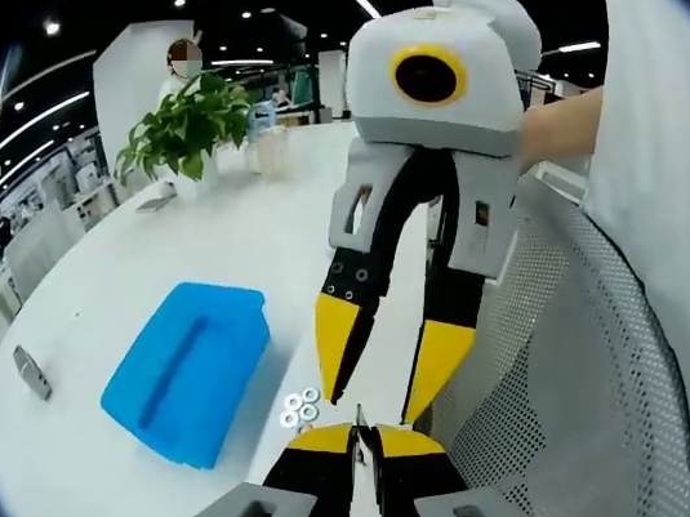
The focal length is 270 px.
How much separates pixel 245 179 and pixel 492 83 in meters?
0.737

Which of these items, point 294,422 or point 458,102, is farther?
point 294,422

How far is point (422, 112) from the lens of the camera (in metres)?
0.097

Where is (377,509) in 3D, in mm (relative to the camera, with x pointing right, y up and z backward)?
(18, -171, -126)

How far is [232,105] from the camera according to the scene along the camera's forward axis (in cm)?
57.3

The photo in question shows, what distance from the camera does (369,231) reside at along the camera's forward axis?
0.119 metres

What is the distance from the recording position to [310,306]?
11.78 inches

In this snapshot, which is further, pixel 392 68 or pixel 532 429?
pixel 532 429

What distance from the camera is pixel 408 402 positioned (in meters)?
0.098

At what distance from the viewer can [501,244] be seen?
9.9 centimetres

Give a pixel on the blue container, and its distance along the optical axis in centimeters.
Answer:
(186, 368), 23.2 centimeters

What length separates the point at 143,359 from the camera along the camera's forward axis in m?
0.202

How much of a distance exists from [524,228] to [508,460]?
0.201 metres

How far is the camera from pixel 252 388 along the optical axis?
0.217 meters

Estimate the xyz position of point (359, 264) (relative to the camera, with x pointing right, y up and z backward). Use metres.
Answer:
(0.006, -0.003, -0.117)

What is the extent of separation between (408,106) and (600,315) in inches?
6.54

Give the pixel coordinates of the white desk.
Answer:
(83,484)

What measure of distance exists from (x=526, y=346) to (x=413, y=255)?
21.0cm

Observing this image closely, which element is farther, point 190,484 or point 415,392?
point 190,484
